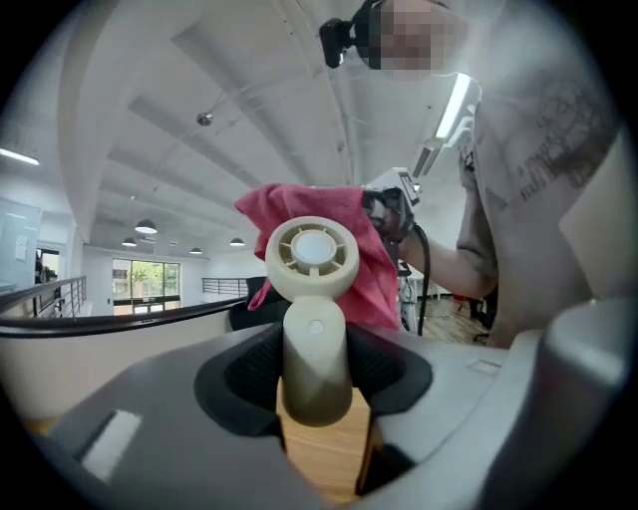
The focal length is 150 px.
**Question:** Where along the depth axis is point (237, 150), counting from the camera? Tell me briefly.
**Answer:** Depth: 8.8ft.

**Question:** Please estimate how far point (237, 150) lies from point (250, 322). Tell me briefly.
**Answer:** Estimated: 11.4ft.

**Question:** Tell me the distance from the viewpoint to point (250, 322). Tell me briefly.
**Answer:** Somewhere near 2.6ft.

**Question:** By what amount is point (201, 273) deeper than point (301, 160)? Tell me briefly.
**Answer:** 8.8ft more distance.

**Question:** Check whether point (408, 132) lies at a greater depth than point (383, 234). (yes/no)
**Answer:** Yes

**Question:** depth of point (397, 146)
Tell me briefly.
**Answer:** Around 8.1ft.

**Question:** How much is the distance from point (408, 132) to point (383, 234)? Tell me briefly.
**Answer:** 10.9ft

